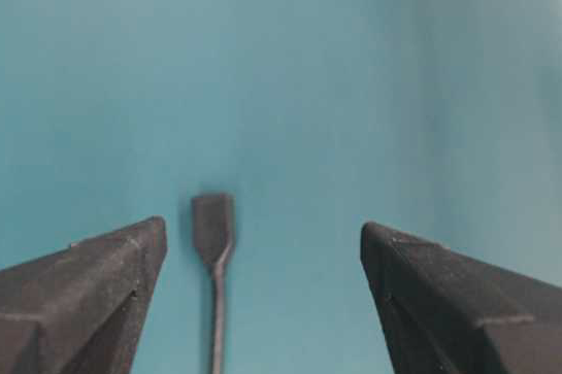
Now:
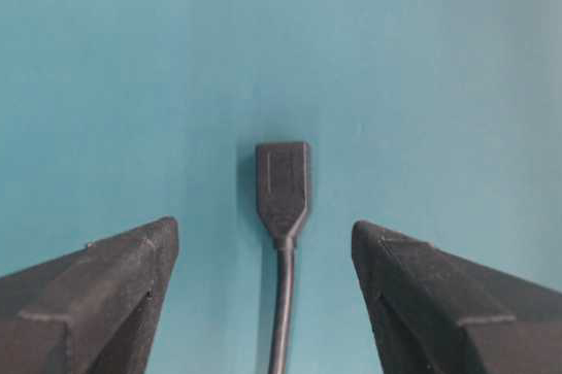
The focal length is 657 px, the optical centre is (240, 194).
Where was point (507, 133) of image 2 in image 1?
[382, 180]
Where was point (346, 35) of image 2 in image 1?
[258, 112]
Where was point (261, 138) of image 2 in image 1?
[193, 193]
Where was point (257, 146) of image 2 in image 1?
[192, 198]
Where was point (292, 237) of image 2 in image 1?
[222, 266]
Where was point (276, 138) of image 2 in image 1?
[208, 192]
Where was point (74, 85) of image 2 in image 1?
[51, 157]
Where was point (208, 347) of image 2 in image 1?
[159, 359]
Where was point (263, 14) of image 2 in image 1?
[195, 99]
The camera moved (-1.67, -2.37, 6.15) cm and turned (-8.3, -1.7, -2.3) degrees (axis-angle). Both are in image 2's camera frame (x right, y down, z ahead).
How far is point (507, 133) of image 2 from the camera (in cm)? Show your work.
Same point in image 1: (382, 180)
Lens distortion: small
With the camera's turn undone = (382, 180) rotated by (8.3, 1.7, 2.3) degrees = (407, 90)
Parallax in x = 407 - 507 = -100 px
Pixels from centre = 407 - 240 = 167 px
Depth = (focal length * move right - pixels from centre * move ahead) / parallax = (657 * (-1.67) - 167 * 6.15) / (-100) = (-1097.19 - 1027.05) / (-100) = -2124.24 / (-100) = 21.2 cm
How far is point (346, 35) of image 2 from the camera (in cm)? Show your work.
Same point in image 1: (258, 112)
Lens distortion: small
With the camera's turn undone = (258, 112) rotated by (8.3, 1.7, 2.3) degrees = (284, 14)
Parallax in x = 284 - 346 = -62 px
Pixels from centre = 284 - 240 = 44 px
Depth = (focal length * move right - pixels from centre * move ahead) / parallax = (657 * (-1.67) - 44 * 6.15) / (-62) = (-1097.19 - 270.6) / (-62) = -1367.79 / (-62) = 22.1 cm
